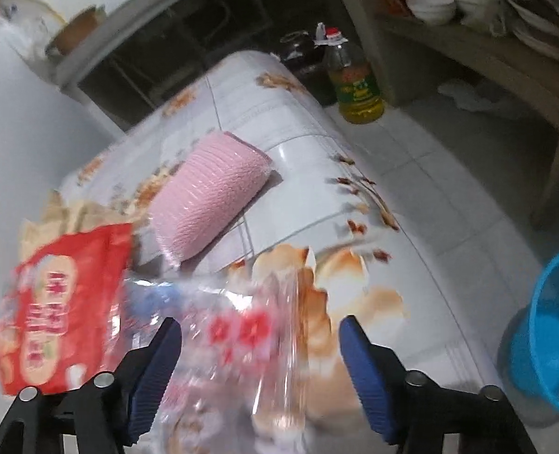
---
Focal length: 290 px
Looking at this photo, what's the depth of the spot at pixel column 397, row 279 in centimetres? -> 13.4 cm
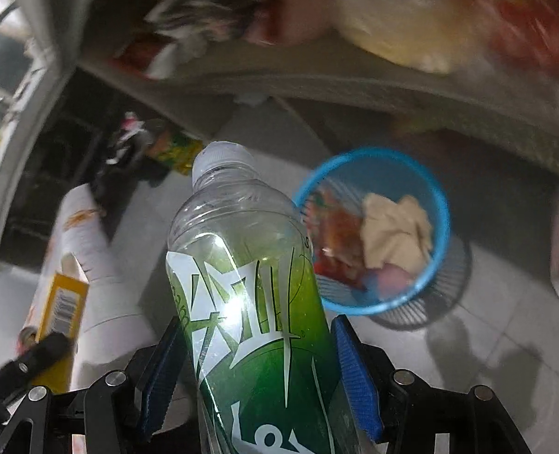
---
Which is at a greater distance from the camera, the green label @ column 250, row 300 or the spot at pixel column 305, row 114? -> the spot at pixel column 305, row 114
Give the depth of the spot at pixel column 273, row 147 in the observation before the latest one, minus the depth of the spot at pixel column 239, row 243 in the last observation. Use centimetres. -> 12.9 cm
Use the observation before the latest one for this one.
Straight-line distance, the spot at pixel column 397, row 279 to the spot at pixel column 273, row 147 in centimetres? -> 15.3 cm
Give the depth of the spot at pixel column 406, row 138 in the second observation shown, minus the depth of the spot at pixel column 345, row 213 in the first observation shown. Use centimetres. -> 44.5 cm
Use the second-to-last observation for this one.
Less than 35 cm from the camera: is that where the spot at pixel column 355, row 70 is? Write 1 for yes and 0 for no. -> 0
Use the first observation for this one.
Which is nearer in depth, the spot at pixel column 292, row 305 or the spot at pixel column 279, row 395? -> the spot at pixel column 279, row 395
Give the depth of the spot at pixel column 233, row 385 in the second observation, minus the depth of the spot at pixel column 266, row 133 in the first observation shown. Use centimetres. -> -17.6 cm
